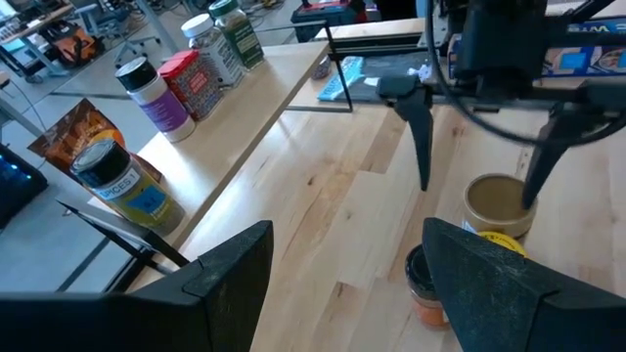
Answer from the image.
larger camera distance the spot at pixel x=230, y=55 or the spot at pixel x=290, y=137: the spot at pixel x=290, y=137
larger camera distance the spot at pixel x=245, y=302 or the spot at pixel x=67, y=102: the spot at pixel x=67, y=102
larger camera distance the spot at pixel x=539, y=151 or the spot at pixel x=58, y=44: the spot at pixel x=58, y=44
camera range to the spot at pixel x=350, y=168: 20.4 inches
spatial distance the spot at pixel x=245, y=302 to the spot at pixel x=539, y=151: 10.1 inches
